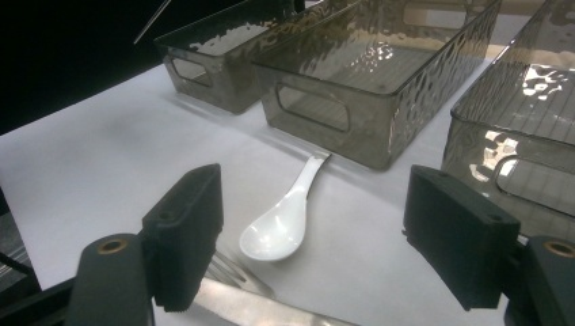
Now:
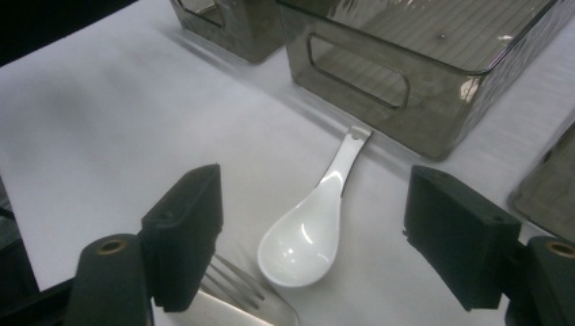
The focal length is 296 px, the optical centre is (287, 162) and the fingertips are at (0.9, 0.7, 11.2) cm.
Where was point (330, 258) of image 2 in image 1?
[298, 241]
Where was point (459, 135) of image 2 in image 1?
[393, 148]
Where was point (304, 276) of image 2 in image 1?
[277, 252]
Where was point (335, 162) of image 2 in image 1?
[301, 175]
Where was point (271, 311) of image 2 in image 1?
[251, 289]
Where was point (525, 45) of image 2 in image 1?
[429, 81]
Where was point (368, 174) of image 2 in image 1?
[328, 184]
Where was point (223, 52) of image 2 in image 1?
[211, 107]
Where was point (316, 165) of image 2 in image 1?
[286, 181]
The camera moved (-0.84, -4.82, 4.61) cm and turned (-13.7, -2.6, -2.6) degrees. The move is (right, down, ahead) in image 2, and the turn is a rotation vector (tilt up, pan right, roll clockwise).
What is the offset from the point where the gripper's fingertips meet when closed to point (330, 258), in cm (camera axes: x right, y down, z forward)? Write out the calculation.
Match in image 1: (298, 241)
Lens distortion: small
With the camera's turn undone = (298, 241) rotated by (13.7, 2.6, 2.6) degrees = (309, 169)
Shift in y = 169 - 258 = -89 px
Pixels from centre = 169 - 162 = 7 px
Depth = (focal length · move down - pixels from centre · move ahead) / shift = (296 · (-4.82) - 7 · 4.61) / (-89) = (-1426.72 - 32.27) / (-89) = -1458.99 / (-89) = 16.4 cm
Right of the camera = (x - centre x) · depth / focal length = (330 - 287) · 16.4 / 296 = 2.4 cm
Down from the camera = (y - centre y) · depth / focal length = (258 - 162) · 16.4 / 296 = 5.3 cm
From the fingertips = (right, down, depth) - fingertips = (2.4, 5.3, 16.4) - (0.9, 0.7, 11.2) = (1.5, 4.6, 5.2) cm
Between the fingers? no
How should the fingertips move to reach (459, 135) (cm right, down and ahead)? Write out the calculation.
Match in image 1: (393, 148)
Lens distortion: small
With the camera's turn undone = (393, 148) rotated by (13.7, 2.6, 2.6) degrees = (415, 79)
Shift in y = 79 - 135 = -56 px
Pixels from centre = 79 - 162 = -83 px
Depth = (focal length · move down - pixels from centre · move ahead) / shift = (296 · (-4.82) - (-83) · 4.61) / (-56) = (-1426.72 - (-382.63)) / (-56) = -1044.09 / (-56) = 18.6 cm
Right of the camera = (x - centre x) · depth / focal length = (459 - 287) · 18.6 / 296 = 10.8 cm
Down from the camera = (y - centre y) · depth / focal length = (135 - 162) · 18.6 / 296 = -1.7 cm
From the fingertips = (right, down, depth) - fingertips = (10.8, -1.7, 18.6) - (0.9, 0.7, 11.2) = (9.9, -2.4, 7.4) cm
Between the fingers? no
